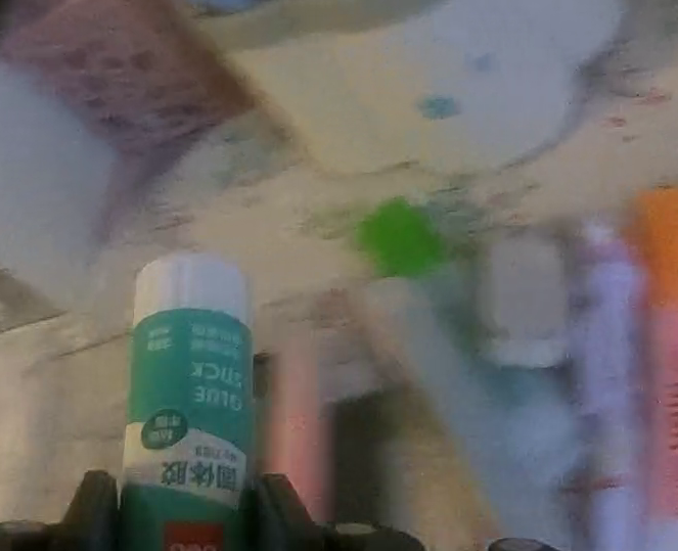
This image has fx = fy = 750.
Prompt: Which has more distance from the camera: the spot at <243, 33> or the spot at <280, 190>?
[A] the spot at <243, 33>
[B] the spot at <280, 190>
Response: [B] the spot at <280, 190>

Prompt: Which has more distance from the camera: the spot at <447, 512> or the spot at <317, 435>?
[A] the spot at <317, 435>
[B] the spot at <447, 512>
Response: [A] the spot at <317, 435>

Prompt: Which has more distance from the camera: the spot at <575, 486> or the spot at <264, 172>?
[A] the spot at <575, 486>
[B] the spot at <264, 172>
Response: [B] the spot at <264, 172>

Prompt: Range to the spot at <492, 380>?
[A] 34.8 in
[B] 8.3 in
[C] 71.5 in
[D] 17.0 in
Response: [B] 8.3 in

